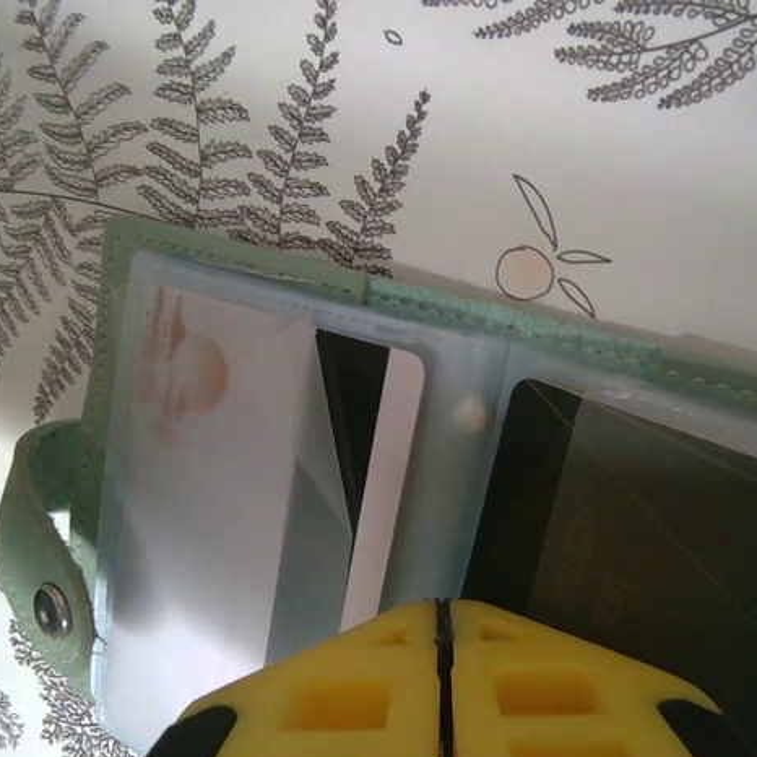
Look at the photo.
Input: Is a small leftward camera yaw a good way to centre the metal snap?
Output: yes
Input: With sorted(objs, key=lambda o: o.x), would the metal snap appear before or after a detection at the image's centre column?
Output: before
